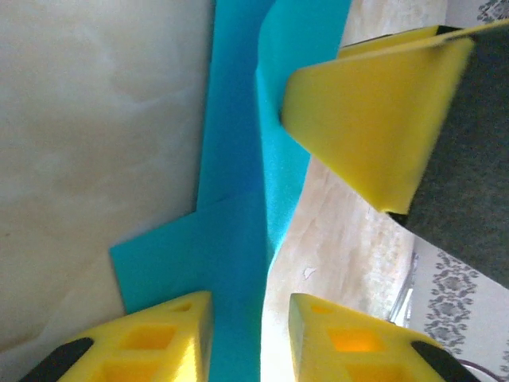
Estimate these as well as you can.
(1) how much distance between gripper fingers and the teal paper sheet located at (x=218, y=250)
No need to be exact.
Solution: About 0.02 m.
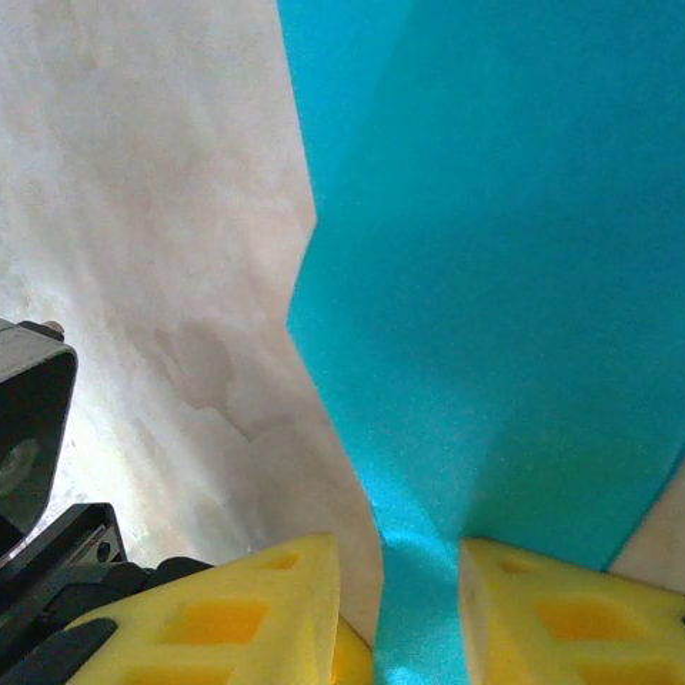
(2) how much distance between gripper fingers and the teal paper located at (x=581, y=199)
No need to be exact.
Solution: About 0.06 m.
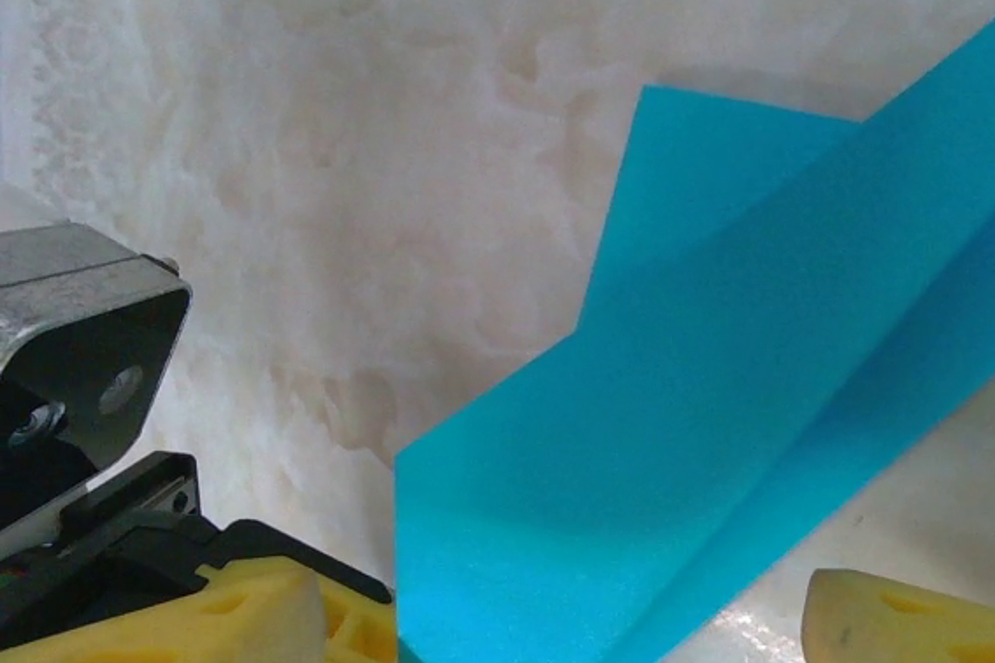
(3) how much distance between gripper fingers and the teal paper located at (x=602, y=499)
No need to be exact.
Solution: About 0.02 m.
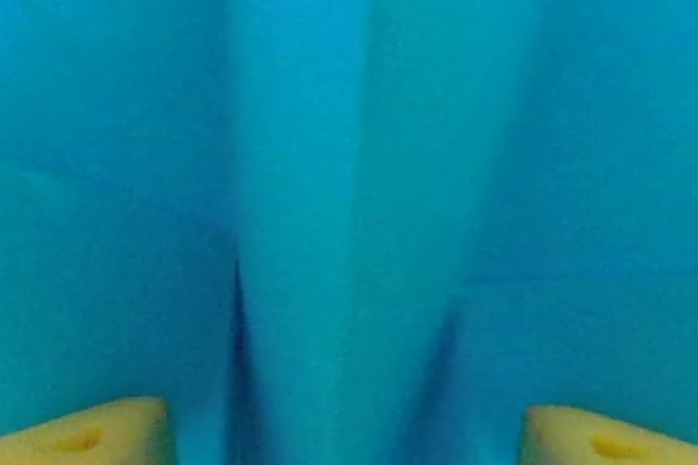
(4) how much distance between gripper fingers and the teal paper located at (x=361, y=39)
No need to be exact.
Solution: About 0.05 m.
